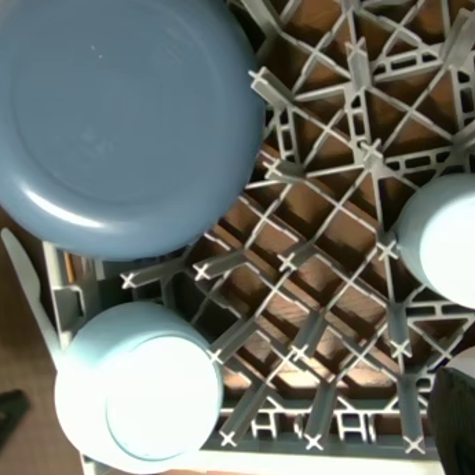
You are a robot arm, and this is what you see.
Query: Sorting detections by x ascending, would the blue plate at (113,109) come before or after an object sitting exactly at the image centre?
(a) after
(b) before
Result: (b)
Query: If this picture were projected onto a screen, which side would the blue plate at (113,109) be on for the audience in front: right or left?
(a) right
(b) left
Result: (b)
